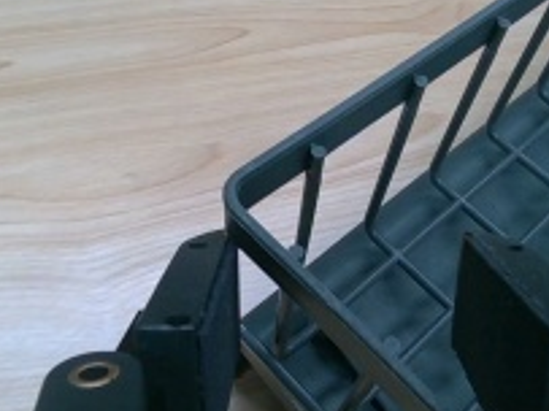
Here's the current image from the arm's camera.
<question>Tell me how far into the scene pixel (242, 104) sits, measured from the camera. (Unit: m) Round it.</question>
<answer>around 0.24 metres</answer>
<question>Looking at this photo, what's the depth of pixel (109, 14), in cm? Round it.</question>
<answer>around 26 centimetres</answer>
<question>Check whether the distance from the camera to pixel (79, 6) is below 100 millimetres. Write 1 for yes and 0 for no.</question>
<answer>0</answer>
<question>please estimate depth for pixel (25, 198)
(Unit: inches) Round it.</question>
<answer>around 8 inches</answer>
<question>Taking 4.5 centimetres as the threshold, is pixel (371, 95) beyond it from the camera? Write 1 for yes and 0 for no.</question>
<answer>1</answer>
